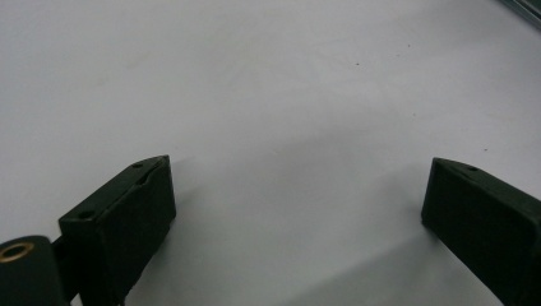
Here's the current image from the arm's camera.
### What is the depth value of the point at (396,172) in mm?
around 158 mm

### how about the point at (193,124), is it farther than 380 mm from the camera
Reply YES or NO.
NO

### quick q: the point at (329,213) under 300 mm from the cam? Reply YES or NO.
YES

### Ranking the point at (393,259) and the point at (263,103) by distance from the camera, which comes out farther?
the point at (263,103)

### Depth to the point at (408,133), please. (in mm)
around 176 mm

